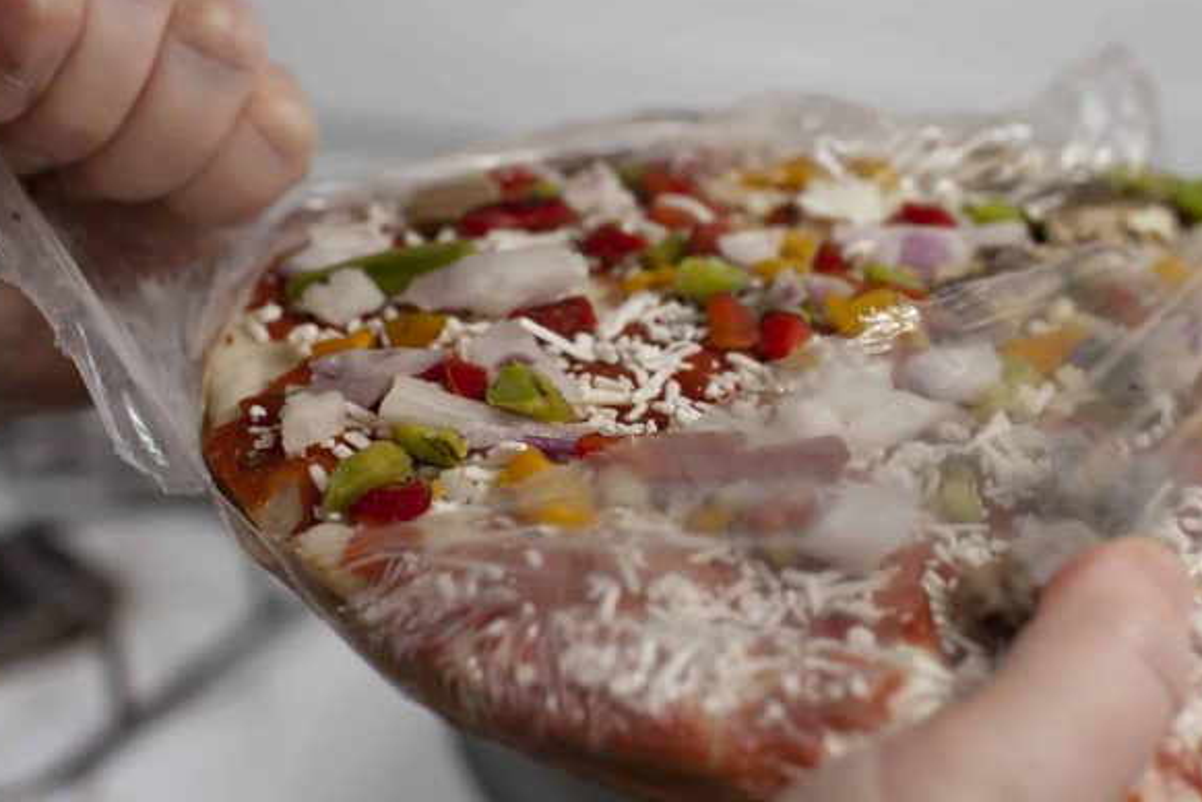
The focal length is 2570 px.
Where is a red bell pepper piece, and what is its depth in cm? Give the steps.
Pixel: (519, 216)
Edge pixels: (459, 224), (575, 211)
Apparent size = √((575 - 459)² + (224 - 211)²) = 117 px
Real size ≈ 2.0 cm
Depth = focal length × real size / apparent size = 2570 × 2.0 / 117 = 43.9 cm
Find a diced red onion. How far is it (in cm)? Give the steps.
Pixel: (461, 414)
Edge pixels: (385, 397), (579, 437)
Apparent size = √((579 - 385)² + (437 - 397)²) = 198 px
Real size ≈ 3.0 cm
Depth = focal length × real size / apparent size = 2570 × 3.0 / 198 = 38.9 cm
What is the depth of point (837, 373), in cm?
38.5
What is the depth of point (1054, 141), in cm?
49.6
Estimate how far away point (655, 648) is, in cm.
34.4
